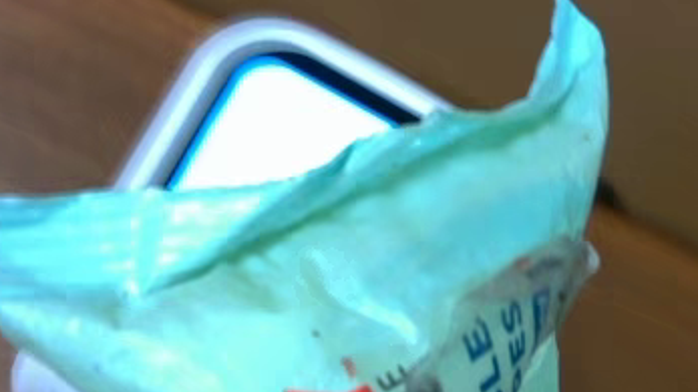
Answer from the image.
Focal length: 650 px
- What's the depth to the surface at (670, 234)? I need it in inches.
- Estimated at 11.5 inches.
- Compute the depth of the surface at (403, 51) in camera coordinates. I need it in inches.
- It's roughly 10.4 inches from the lens.
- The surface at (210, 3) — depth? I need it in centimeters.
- Close to 28.0 centimeters.
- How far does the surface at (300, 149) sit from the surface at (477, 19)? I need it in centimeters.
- About 10.0 centimeters apart.
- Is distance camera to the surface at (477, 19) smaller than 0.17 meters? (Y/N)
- N
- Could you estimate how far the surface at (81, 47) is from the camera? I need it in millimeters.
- That's 264 millimeters.
